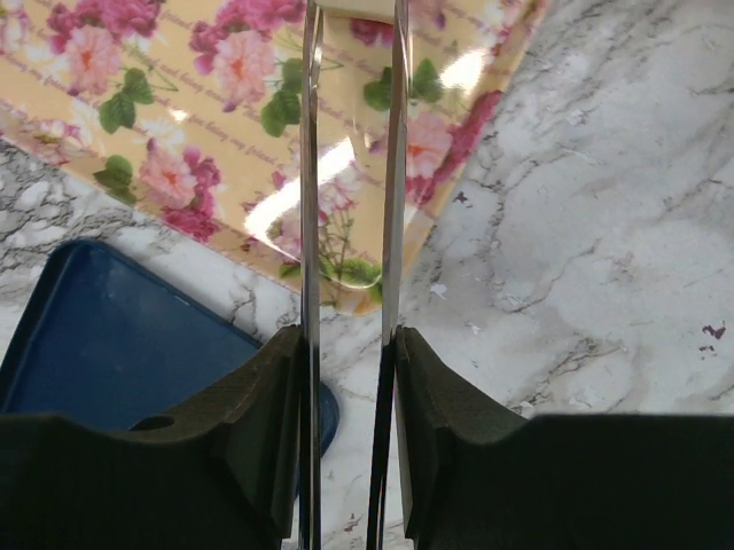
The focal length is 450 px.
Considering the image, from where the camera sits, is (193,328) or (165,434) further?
(193,328)

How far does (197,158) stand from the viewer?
22.7 centimetres

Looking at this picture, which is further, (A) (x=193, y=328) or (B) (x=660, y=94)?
(A) (x=193, y=328)

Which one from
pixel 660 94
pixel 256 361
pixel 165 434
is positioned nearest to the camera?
pixel 165 434

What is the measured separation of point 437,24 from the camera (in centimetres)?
19.8

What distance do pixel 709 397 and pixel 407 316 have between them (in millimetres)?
154

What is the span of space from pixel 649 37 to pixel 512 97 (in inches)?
2.39

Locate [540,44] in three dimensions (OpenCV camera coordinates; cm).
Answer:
(7.5, -10.5, 19.8)

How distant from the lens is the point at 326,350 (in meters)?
0.245

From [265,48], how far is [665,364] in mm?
247

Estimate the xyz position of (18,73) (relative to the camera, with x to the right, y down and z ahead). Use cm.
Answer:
(-18.4, -10.8, 23.2)

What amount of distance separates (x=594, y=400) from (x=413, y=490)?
17.1cm

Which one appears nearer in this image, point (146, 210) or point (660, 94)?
point (660, 94)

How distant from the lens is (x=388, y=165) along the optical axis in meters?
0.212

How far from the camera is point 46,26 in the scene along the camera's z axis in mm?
224

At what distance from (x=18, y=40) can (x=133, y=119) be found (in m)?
0.071

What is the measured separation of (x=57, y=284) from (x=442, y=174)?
226 millimetres

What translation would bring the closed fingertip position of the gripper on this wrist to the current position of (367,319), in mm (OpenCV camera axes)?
(5, 2, 88)

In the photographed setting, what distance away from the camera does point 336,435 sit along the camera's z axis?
25.5cm

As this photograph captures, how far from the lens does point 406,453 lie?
114 millimetres

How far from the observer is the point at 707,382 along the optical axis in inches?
8.62

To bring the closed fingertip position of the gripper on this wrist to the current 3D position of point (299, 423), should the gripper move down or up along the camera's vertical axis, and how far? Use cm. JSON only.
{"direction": "down", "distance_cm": 2.3}

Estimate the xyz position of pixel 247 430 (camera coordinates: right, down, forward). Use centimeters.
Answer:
(-2.1, 2.6, 7.8)

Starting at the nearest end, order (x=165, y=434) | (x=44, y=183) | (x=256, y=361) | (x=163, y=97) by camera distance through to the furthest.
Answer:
(x=165, y=434), (x=256, y=361), (x=163, y=97), (x=44, y=183)

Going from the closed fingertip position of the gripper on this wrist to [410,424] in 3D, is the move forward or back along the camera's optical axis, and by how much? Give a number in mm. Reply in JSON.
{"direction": "back", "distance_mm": 48}

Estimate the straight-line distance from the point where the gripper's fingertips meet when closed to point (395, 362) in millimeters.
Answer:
22

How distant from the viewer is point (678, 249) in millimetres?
208
